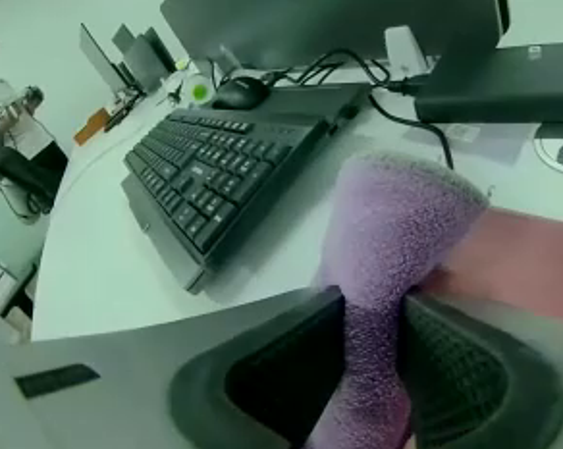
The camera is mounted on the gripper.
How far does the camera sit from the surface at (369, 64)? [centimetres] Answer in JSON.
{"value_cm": 32.0}
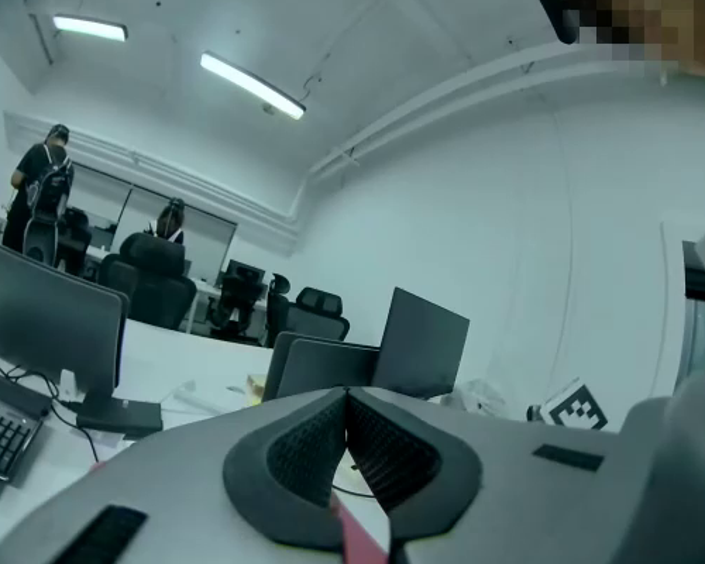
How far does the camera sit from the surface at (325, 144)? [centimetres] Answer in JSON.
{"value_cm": 280.5}
